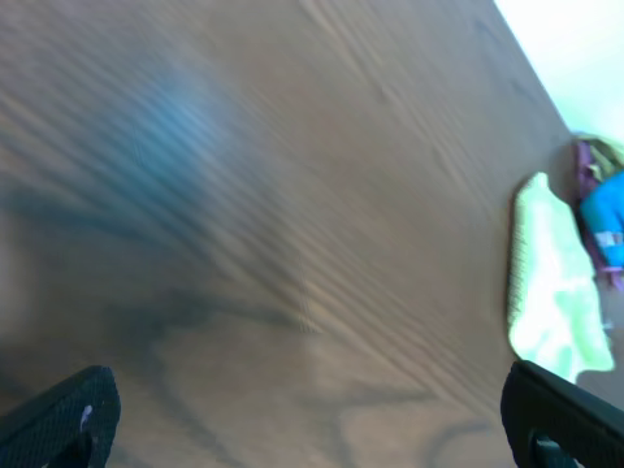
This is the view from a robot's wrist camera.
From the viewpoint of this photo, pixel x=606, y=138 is 713 millimetres away.
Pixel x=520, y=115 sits 540 millimetres from the camera.
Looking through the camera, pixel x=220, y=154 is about 201 millimetres away.
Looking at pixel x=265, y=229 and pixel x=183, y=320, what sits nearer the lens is pixel x=183, y=320.
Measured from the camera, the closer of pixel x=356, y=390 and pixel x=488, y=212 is pixel x=356, y=390.
